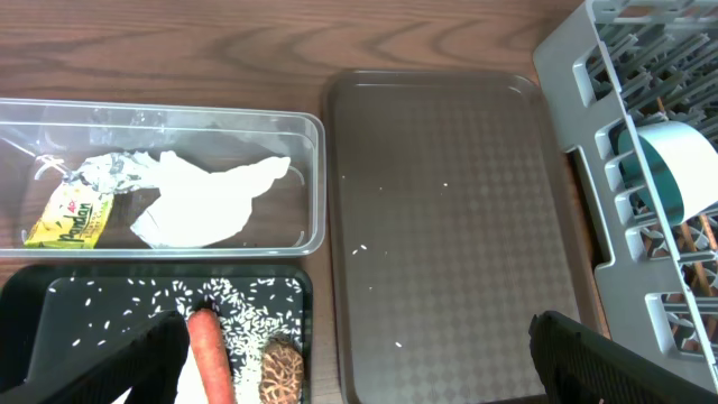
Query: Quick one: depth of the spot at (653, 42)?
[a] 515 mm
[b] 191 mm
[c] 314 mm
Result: a
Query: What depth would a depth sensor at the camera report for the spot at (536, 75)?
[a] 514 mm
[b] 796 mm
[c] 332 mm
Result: a
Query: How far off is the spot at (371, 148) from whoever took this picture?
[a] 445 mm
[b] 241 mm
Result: a
